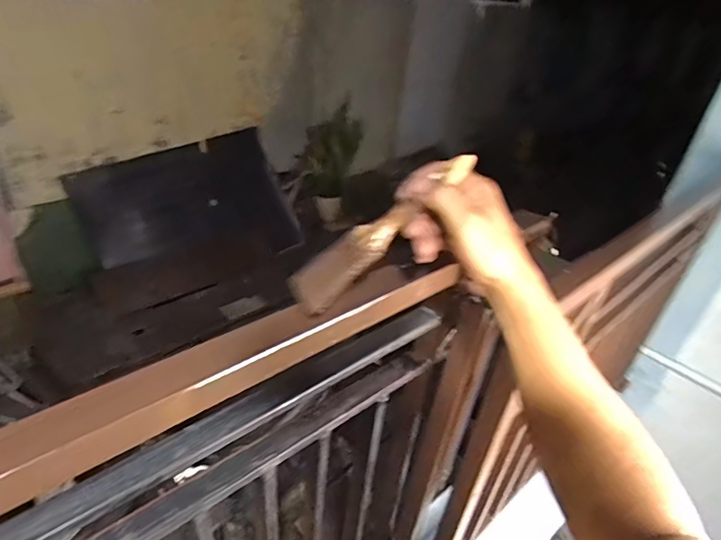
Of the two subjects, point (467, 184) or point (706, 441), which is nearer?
point (467, 184)

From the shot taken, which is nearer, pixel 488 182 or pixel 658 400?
pixel 488 182

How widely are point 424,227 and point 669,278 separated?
3.968 feet

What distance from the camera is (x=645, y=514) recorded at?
0.33 m

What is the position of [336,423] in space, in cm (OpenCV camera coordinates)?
(-3.1, 20.2, 60.3)

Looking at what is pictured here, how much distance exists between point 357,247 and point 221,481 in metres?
0.33

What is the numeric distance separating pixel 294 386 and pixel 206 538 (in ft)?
4.85

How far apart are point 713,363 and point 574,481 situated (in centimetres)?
138.2

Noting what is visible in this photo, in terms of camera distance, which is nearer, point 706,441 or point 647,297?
point 647,297

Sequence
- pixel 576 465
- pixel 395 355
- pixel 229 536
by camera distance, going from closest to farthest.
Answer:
1. pixel 576 465
2. pixel 395 355
3. pixel 229 536

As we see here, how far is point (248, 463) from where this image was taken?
0.54 meters

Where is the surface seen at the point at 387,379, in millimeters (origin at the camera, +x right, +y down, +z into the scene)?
(39, 158, 666)

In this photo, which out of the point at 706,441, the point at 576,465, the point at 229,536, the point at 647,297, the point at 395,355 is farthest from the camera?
the point at 229,536

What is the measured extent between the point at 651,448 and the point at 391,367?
1.223 ft

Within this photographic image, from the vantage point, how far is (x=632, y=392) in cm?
160.6

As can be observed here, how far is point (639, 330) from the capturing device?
143.7cm

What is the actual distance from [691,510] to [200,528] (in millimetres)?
1712

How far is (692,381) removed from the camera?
55.82 inches

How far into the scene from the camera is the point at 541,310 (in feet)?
1.21

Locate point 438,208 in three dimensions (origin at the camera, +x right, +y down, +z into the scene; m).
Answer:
(0.063, -0.049, 0.370)

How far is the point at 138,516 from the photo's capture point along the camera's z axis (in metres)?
0.48

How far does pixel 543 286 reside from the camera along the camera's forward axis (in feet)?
1.23

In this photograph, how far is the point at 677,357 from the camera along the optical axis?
1.42 metres
